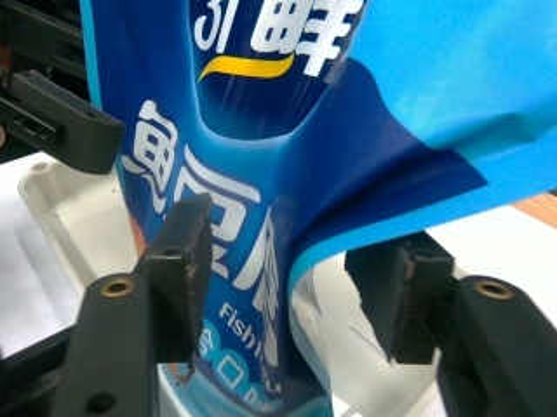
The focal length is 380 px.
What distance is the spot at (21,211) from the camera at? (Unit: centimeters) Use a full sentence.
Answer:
Measured from the camera, the spot at (21,211) is 31.8 centimetres away.
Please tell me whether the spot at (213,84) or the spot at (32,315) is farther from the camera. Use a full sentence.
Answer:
Comparing how far the spot at (213,84) and the spot at (32,315) are from the camera, the farther is the spot at (32,315).
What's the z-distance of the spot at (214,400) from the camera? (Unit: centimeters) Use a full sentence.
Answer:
Measured from the camera, the spot at (214,400) is 14.4 centimetres away.
